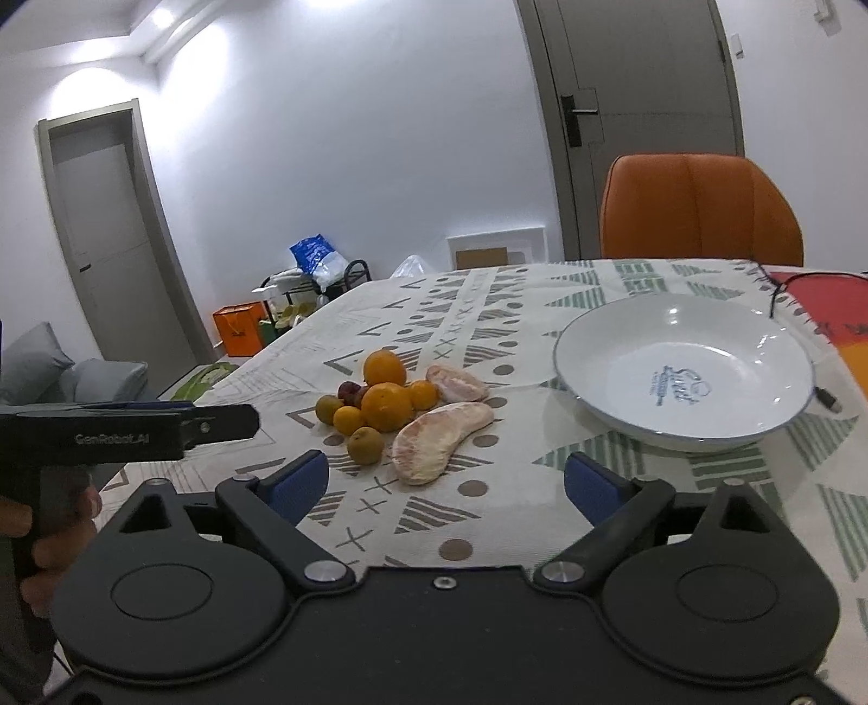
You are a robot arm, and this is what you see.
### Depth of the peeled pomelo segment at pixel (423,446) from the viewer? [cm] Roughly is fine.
27cm

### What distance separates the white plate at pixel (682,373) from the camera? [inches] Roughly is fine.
11in

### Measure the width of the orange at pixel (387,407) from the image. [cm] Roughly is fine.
4cm

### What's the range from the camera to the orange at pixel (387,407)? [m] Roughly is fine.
0.30m

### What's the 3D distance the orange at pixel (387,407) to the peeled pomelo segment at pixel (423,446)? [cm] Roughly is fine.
5cm

